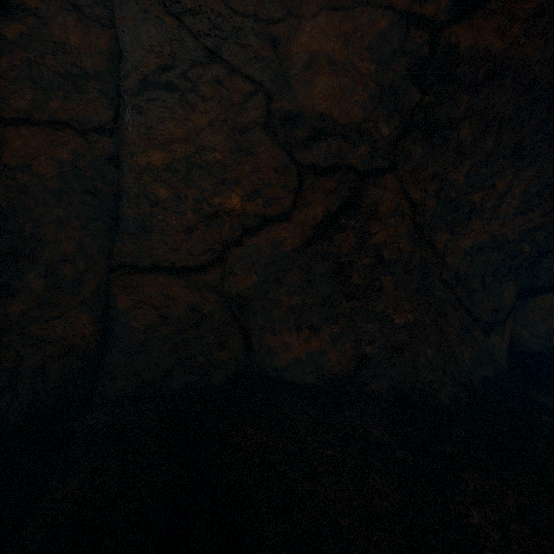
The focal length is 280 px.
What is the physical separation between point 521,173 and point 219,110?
4.09 meters

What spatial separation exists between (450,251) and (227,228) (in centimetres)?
318

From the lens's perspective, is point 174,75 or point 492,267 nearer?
point 174,75

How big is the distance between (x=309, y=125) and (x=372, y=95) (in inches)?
33.6

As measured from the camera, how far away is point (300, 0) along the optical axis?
101 inches

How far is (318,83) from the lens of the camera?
2.94m

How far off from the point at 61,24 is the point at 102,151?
970mm

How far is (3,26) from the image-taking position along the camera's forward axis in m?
2.21

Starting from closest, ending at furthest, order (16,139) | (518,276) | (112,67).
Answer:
(16,139), (112,67), (518,276)

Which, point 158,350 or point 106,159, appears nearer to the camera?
point 158,350

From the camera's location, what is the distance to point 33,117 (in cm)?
241

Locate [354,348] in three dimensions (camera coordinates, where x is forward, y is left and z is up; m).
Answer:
(3.36, -0.94, -0.87)

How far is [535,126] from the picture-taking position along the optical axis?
346 centimetres

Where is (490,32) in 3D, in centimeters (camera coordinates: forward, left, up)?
(281, -216, 248)

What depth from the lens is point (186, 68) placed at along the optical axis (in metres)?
2.53

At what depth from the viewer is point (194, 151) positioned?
271cm

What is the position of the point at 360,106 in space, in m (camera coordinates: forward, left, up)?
(3.14, -0.95, 1.94)

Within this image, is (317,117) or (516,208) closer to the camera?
(317,117)

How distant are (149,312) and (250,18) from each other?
2.83m

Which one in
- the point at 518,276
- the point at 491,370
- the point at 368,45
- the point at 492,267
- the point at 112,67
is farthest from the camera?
the point at 518,276

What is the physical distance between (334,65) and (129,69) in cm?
202

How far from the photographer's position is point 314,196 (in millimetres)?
3127

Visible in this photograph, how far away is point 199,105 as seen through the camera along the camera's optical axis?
8.66 ft
